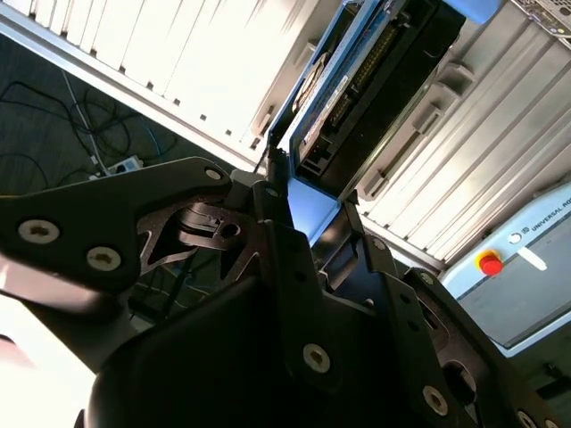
(1) Give the depth of the disk at x=357, y=80 relative to the camera.
Options: 12.6 cm | 25.0 cm | 49.4 cm | 97.9 cm
Solution: 12.6 cm
(2) What depth would a depth sensor at the camera report for point x=116, y=234?
Options: 3.9 cm | 7.3 cm
Solution: 7.3 cm
(3) Please verify whether the lens is less than 20 cm from point x=243, y=148.
Options: Yes | No
Solution: No
(4) For this image, determine the depth of point x=438, y=218.
Options: 84.0 cm | 54.0 cm | 130.7 cm | 34.7 cm
Solution: 54.0 cm
(5) Where along the depth axis is point x=179, y=343, counting from the camera?
Options: 24.9 cm | 6.3 cm | 12.5 cm
Solution: 6.3 cm
(6) Where along the depth axis is point x=429, y=70, counting from the camera?
Options: 7.3 cm | 12.1 cm
Solution: 12.1 cm
